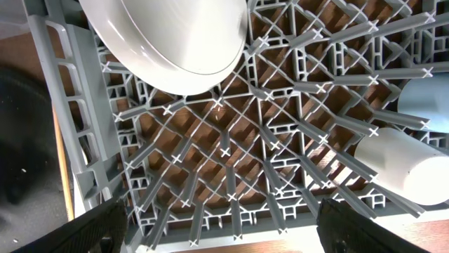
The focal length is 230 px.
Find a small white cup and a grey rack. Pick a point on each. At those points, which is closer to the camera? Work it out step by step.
Small white cup: pixel (403, 169), depth ≈ 24.4 cm
Grey rack: pixel (231, 169), depth ≈ 32.7 cm
Depths: 24.4 < 32.7
Answer: small white cup
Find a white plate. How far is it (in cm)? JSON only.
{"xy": [168, 42], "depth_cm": 17.7}
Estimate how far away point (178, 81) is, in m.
0.195
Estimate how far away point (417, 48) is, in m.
0.300
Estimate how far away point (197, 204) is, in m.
0.346
